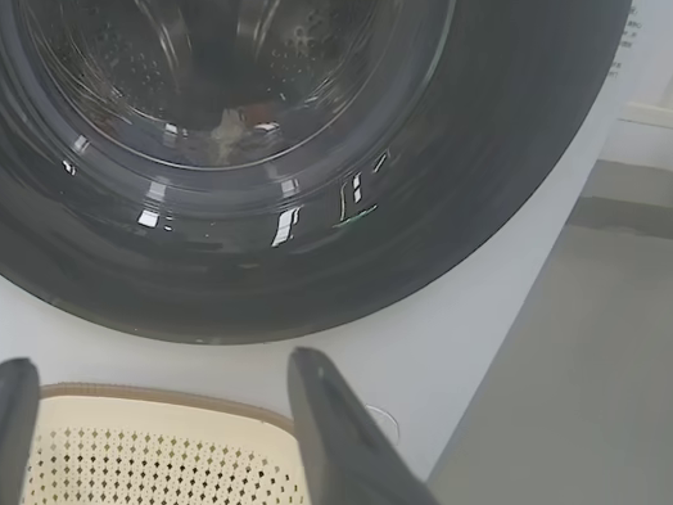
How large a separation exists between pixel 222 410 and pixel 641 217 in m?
1.155

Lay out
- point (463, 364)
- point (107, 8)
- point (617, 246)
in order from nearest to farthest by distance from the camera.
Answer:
1. point (107, 8)
2. point (463, 364)
3. point (617, 246)

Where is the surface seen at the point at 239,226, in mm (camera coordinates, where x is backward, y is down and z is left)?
(-451, -18, 69)

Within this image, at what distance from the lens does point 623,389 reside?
0.942m

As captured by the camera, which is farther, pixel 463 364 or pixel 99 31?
pixel 463 364

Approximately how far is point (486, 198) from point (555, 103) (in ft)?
0.227

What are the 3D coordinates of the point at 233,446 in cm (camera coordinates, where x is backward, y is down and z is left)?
(-54.1, 17.0, 8.8)

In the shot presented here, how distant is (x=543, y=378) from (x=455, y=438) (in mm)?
215

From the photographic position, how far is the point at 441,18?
41.1 cm

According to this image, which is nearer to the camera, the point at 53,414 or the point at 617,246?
the point at 53,414

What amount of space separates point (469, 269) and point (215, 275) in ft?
0.666

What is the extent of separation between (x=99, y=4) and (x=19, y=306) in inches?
9.33

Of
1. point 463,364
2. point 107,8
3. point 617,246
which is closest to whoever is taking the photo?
point 107,8

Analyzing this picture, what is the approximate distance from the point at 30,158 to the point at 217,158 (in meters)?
0.134

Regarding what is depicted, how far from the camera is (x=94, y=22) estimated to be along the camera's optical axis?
40.1cm

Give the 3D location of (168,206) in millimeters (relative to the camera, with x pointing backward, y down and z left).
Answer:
(-448, -33, 121)

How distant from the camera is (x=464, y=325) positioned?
55.8 cm

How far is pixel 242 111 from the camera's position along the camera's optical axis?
44.9 centimetres

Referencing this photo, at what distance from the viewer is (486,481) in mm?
719

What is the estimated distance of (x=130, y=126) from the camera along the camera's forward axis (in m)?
0.434

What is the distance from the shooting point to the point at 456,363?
1.900 ft

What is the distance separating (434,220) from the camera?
448 millimetres

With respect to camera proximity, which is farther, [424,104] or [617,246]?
[617,246]
